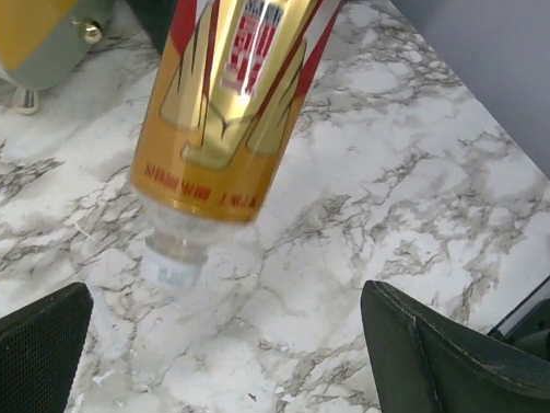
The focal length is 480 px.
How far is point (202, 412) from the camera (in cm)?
40.0
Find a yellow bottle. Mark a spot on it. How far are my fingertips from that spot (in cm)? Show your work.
Where the fingertips would meet: pixel (224, 292), depth ≈ 14.9 cm
Yellow bottle: pixel (248, 35), depth ≈ 18.4 cm
Forward = object depth - fingertip depth = 18.4 - 14.9 = 3.5 cm
Right of the fingertips ≈ 0.7 cm
Down from the fingertips ≈ -9.5 cm
Distance = √(forward² + right² + down²) = √(3.5² + 0.7² + (-9.5)²) = 10.1 cm
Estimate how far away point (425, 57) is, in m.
0.69
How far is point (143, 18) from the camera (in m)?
0.56
